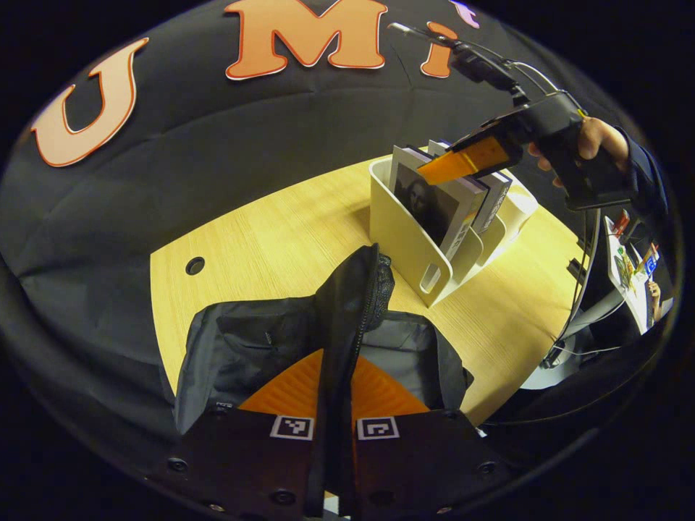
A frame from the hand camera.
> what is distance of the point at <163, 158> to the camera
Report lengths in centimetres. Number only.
32.3
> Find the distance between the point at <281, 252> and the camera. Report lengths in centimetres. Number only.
47.6
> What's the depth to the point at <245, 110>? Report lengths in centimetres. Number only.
34.4
